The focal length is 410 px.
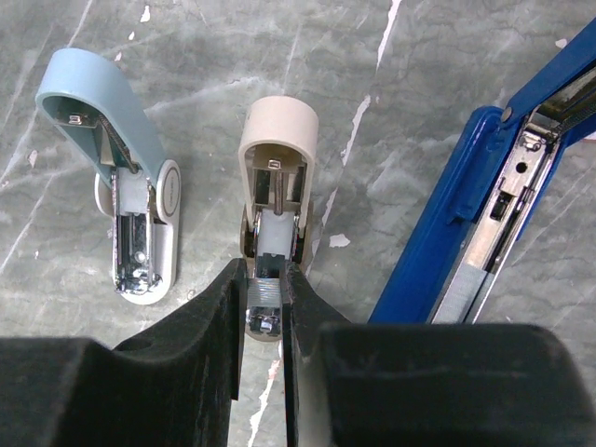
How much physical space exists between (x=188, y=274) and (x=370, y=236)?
3.34 inches

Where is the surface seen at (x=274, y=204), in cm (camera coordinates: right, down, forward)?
(-0.8, -0.7, 14.1)

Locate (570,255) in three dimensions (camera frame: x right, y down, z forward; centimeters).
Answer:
(11.9, 1.4, 18.1)

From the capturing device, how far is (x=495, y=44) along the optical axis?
16.9cm

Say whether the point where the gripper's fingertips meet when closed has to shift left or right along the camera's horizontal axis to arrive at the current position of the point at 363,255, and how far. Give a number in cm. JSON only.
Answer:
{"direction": "right", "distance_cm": 4.2}

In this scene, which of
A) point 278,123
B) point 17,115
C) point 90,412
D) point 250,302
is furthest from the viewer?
point 17,115

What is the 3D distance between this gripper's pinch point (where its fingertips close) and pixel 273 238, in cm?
1.5

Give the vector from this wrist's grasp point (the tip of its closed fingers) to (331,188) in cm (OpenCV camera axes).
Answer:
(2.7, -3.3, 3.0)

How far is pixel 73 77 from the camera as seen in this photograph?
106mm

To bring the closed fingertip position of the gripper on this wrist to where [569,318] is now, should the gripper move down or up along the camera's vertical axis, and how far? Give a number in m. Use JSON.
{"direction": "down", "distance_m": 0.025}

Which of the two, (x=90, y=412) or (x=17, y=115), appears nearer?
(x=90, y=412)

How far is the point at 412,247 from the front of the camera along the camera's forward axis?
17.6 centimetres

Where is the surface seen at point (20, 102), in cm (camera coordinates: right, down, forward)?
(-12.6, -5.5, 17.5)

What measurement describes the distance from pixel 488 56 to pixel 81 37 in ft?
0.571

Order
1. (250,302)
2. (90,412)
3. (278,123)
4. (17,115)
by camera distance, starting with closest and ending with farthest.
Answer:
(90,412)
(278,123)
(250,302)
(17,115)

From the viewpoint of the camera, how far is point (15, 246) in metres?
0.185

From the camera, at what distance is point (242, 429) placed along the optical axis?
7.75 inches

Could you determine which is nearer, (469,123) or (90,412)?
(90,412)

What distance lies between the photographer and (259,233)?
0.510ft

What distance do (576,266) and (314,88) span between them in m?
0.139

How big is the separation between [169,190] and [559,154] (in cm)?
14.7

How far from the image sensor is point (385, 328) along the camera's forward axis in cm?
3.5

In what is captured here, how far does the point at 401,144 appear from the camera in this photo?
17.6 cm

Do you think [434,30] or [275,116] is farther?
[434,30]

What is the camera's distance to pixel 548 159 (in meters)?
0.149

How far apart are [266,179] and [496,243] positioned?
0.298 feet

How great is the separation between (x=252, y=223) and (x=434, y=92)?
9.5 cm
